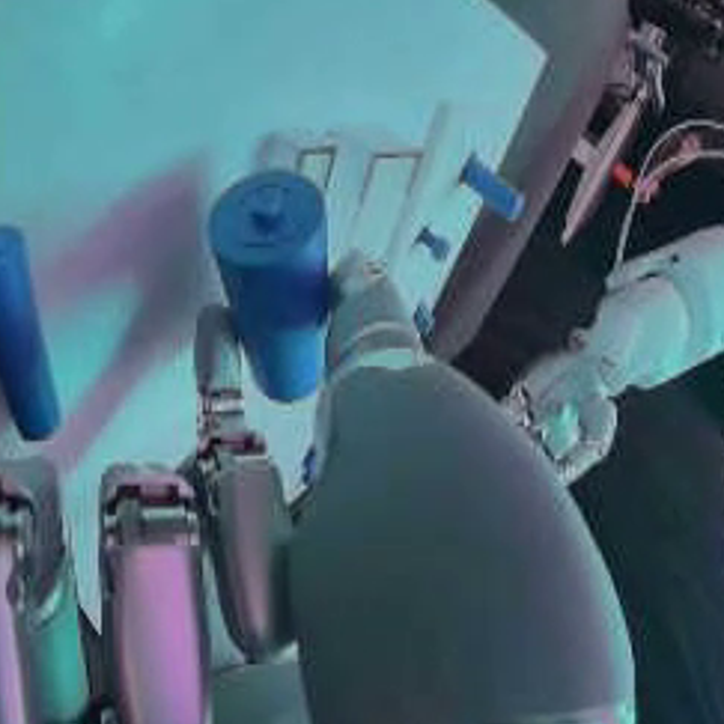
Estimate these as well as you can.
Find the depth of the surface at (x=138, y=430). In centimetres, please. About 15.2 centimetres from the camera.
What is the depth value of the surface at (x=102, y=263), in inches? The surface at (x=102, y=263) sits about 4.0 inches away.
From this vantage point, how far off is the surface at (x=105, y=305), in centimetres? The surface at (x=105, y=305) sits about 10.9 centimetres away.
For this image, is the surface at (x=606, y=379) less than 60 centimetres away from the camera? Yes.
